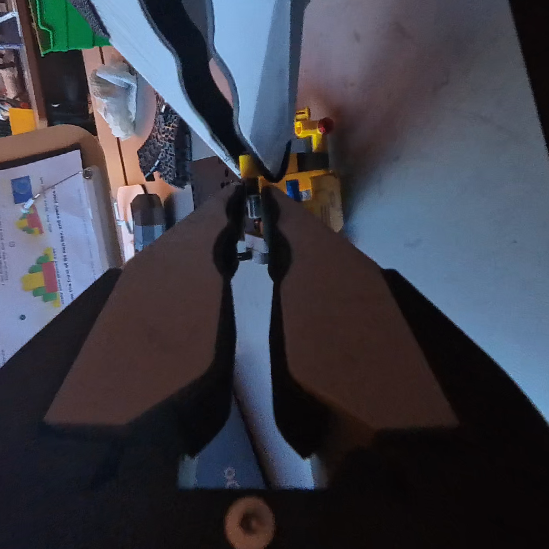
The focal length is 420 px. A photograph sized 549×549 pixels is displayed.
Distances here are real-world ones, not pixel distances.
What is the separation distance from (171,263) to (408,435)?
0.058 meters

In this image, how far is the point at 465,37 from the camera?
14.1 cm

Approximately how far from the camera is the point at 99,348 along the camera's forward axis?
0.252 feet

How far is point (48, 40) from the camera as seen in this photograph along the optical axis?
40.6cm

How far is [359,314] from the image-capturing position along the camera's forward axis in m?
0.086

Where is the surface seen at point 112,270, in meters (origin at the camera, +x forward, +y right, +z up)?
(0.094, -0.036, 0.001)

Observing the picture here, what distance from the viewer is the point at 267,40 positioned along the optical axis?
0.343ft

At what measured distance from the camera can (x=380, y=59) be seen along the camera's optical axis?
17.3 cm

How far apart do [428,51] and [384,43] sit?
23mm

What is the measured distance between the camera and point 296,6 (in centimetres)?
10.2

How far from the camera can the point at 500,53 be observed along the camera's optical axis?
0.437ft

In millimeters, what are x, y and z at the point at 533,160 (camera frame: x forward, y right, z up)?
(133, 81, 37)

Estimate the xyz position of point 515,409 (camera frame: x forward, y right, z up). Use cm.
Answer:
(7.1, 3.7, -2.0)

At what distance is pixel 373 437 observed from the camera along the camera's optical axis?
0.219ft
